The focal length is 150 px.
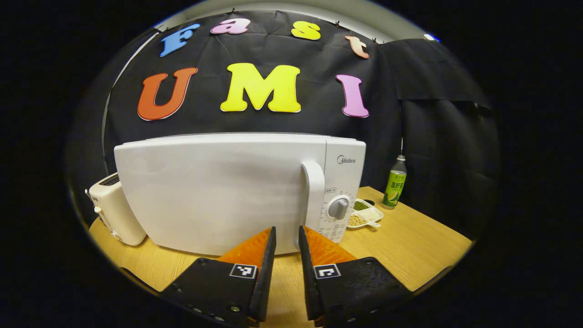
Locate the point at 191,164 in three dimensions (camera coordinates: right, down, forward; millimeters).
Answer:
(-108, -2, 132)

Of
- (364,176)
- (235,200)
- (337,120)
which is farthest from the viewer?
(364,176)

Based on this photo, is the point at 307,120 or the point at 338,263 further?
the point at 307,120

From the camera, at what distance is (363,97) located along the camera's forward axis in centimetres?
61.9

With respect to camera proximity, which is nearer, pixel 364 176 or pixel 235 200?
pixel 235 200

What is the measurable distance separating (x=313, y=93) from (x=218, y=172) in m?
0.602

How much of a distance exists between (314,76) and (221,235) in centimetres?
73.5

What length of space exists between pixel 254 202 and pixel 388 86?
1006 millimetres

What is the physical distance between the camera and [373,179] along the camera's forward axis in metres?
0.722

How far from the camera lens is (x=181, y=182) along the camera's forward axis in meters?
0.134

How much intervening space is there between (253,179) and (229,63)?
0.636m

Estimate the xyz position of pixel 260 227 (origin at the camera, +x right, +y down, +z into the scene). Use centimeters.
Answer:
(-4.0, 9.5, 18.1)

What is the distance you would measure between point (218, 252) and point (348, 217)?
231 millimetres

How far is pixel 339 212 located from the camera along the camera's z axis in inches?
7.95

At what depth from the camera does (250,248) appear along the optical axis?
3.72 inches

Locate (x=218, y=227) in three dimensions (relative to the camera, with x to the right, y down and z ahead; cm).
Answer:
(-9.8, 9.5, 16.6)

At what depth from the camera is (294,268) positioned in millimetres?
189

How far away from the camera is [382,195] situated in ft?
1.627

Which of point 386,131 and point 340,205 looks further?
point 386,131

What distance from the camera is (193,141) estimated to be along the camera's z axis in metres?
0.128

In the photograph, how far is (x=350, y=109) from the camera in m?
0.620

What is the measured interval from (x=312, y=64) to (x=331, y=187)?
69.6cm

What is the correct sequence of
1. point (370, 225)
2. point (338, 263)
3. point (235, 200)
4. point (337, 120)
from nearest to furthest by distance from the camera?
point (338, 263)
point (235, 200)
point (370, 225)
point (337, 120)
